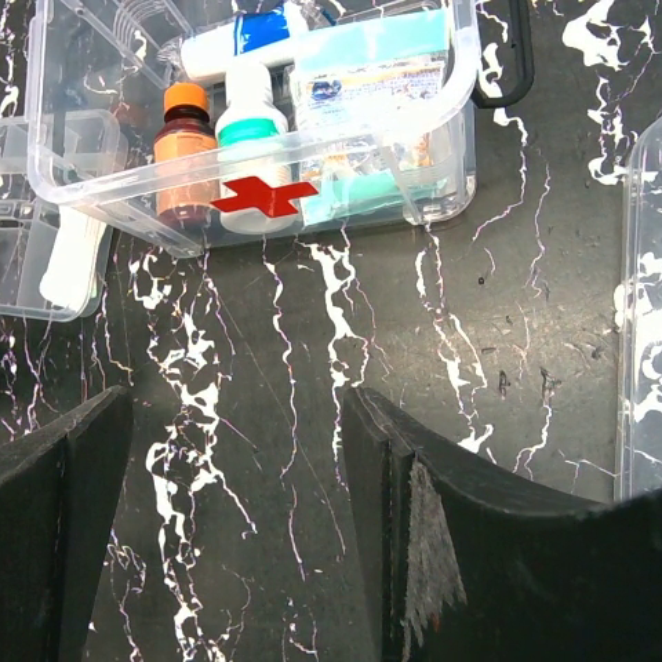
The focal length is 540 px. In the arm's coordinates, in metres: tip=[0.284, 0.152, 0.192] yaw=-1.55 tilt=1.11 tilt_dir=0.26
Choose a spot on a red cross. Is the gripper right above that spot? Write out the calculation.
Red cross: at (264, 196)
Where the gripper would land: (379, 414)
Gap right in the picture ≈ -0.041 m
Gap up in the picture ≈ 0.112 m
Picture right, in the arm's axes = (cos(yaw), sin(yaw)) = (cos(-1.55), sin(-1.55)) = (0.021, -1.000)
Picture up, in the arm's axes = (-sin(yaw), cos(yaw)) = (1.000, 0.021)
Move = gap right × picture right + gap up × picture up = -0.041 × (0.021, -1.000) + 0.112 × (1.000, 0.021) = (0.111, 0.043) m
New position = tip + move = (0.284, 0.152) + (0.111, 0.043) = (0.395, 0.195) m
Length of the move = √(0.111² + 0.043²) = 0.119 m
Lined up (within 0.02 m)? 0.119 ≥ 0.02, so no
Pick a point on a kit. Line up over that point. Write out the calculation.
Kit: at (251, 111)
Where the gripper would land: (379, 414)
Gap right in the picture ≈ -0.059 m
Gap up in the picture ≈ 0.179 m
Picture right, in the arm's axes = (cos(yaw), sin(yaw)) = (cos(-1.55), sin(-1.55)) = (0.021, -1.000)
Picture up, in the arm's axes = (-sin(yaw), cos(yaw)) = (1.000, 0.021)
Move = gap right × picture right + gap up × picture up = -0.059 × (0.021, -1.000) + 0.179 × (1.000, 0.021) = (0.178, 0.063) m
New position = tip + move = (0.284, 0.152) + (0.178, 0.063) = (0.462, 0.215) m
Length of the move = √(0.178² + 0.063²) = 0.189 m
Lined up to begin with (within 0.02 m)? 0.189 ≥ 0.02, so no
